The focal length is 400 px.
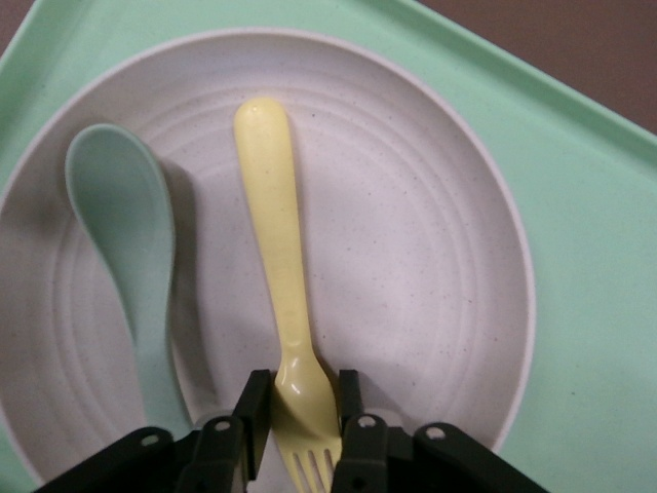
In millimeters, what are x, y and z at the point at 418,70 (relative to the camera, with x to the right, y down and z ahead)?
(37, -75, 166)

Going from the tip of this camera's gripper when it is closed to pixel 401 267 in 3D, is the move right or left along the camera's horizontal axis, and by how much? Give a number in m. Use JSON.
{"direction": "right", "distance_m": 0.039}

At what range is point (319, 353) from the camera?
0.159 m

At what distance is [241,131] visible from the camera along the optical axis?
5.99 inches

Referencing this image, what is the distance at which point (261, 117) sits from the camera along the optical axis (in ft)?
0.494

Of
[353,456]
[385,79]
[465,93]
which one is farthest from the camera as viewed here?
[465,93]

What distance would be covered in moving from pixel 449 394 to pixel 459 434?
0.160ft

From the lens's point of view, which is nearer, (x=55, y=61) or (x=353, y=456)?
(x=353, y=456)

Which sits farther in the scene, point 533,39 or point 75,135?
point 533,39

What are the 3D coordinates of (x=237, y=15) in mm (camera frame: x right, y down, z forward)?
(-40, -100, 169)

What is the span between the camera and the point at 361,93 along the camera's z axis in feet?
0.490

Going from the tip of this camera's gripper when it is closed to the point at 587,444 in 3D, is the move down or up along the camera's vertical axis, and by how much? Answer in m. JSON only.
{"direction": "down", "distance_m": 0.019}

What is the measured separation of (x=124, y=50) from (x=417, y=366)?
181 millimetres

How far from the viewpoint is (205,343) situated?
0.523 feet

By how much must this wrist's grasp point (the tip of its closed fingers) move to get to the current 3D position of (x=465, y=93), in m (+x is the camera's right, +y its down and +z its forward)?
(0.067, -0.124, 0.001)

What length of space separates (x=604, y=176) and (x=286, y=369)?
0.149 meters

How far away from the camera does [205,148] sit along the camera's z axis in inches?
6.26

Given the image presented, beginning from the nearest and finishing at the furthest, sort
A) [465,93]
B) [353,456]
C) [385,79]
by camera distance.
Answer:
[353,456]
[385,79]
[465,93]

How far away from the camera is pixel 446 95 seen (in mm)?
165

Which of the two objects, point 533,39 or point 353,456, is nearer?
point 353,456

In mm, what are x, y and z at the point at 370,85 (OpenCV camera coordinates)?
(14, -60, 146)

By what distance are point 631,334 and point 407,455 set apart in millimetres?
114

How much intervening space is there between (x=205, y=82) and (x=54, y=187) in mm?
70

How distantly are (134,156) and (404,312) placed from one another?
0.390 ft

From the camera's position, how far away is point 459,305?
157 mm

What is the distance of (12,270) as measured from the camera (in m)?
0.150

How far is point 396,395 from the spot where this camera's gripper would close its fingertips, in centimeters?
3.7
